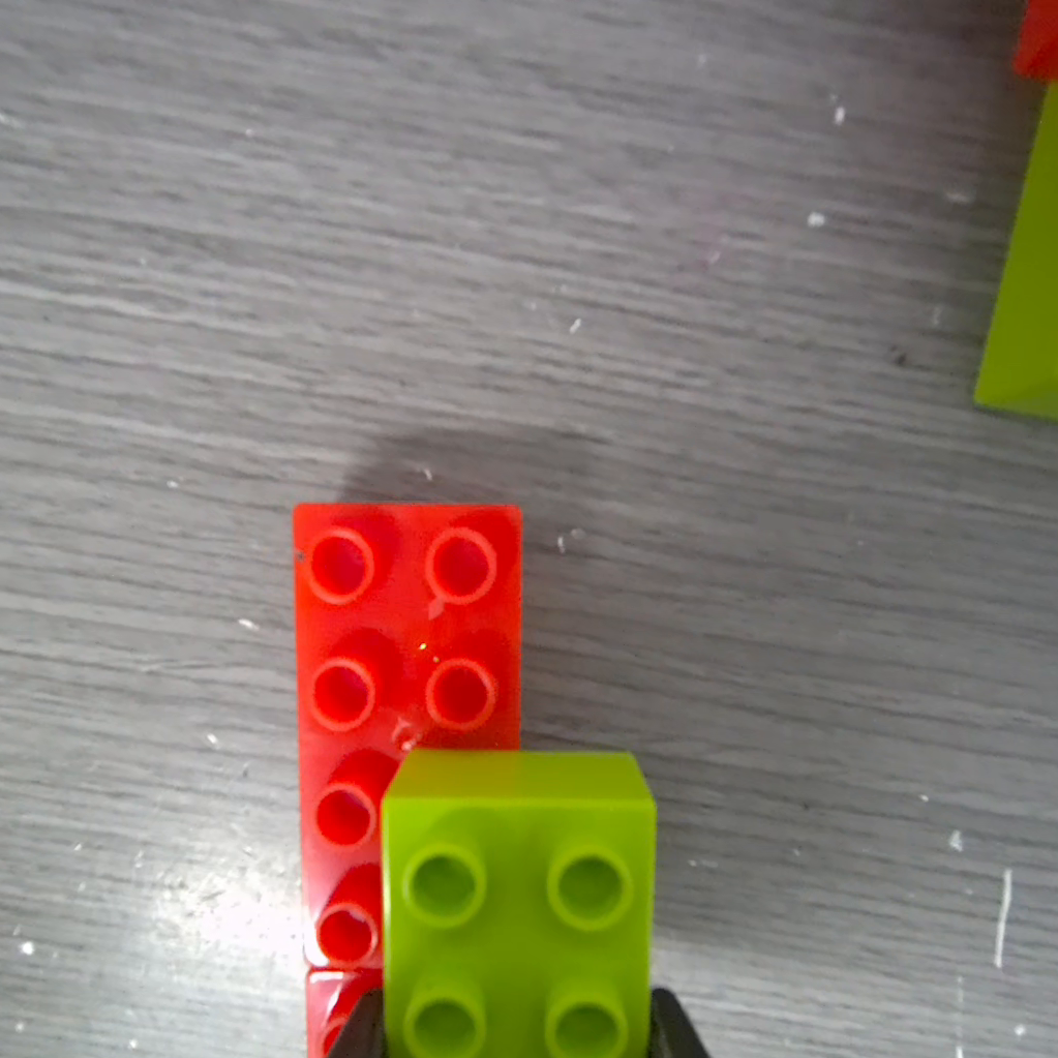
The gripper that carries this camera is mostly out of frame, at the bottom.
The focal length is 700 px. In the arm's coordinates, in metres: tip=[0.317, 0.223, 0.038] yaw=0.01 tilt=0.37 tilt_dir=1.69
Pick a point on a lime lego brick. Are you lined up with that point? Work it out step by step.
Lime lego brick: at (515, 838)
Spot straight below the gripper: (528, 1022)
Offset right in the image: about -0.002 m
Offset up in the image: about 0.030 m
Image right, in the arm's axes = (cos(yaw), sin(yaw)) = (cos(0.01), sin(0.01)) = (1.000, 0.010)
Image up, in the arm's axes = (-sin(yaw), cos(yaw)) = (-0.010, 1.000)
Move = offset right * image right + offset up * image up = -0.002 * (1.000, 0.010) + 0.030 * (-0.010, 1.000) = (-0.002, 0.030) m
Goal = tip + move = (0.317, 0.223) + (-0.002, 0.030) = (0.315, 0.253) m
Distance to move = sqrt((-0.002)^2 + 0.030^2) = 0.030 m
Lined up (within 0.02 m)? 0.030 >= 0.02, so no
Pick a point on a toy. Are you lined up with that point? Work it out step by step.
Toy: at (405, 571)
Spot straight below the gripper: (528, 1022)
Offset right in the image: about -0.017 m
Offset up in the image: about 0.057 m
Image right, in the arm's axes = (cos(yaw), sin(yaw)) = (cos(0.01), sin(0.01)) = (1.000, 0.010)
Image up, in the arm's axes = (-sin(yaw), cos(yaw)) = (-0.010, 1.000)
Move = offset right * image right + offset up * image up = -0.017 * (1.000, 0.010) + 0.057 * (-0.010, 1.000) = (-0.018, 0.057) m
Goal = tip + move = (0.317, 0.223) + (-0.018, 0.057) = (0.299, 0.280) m
Distance to move = sqrt((-0.018)^2 + 0.057^2) = 0.060 m
Lined up (within 0.02 m)? 0.060 >= 0.02, so no
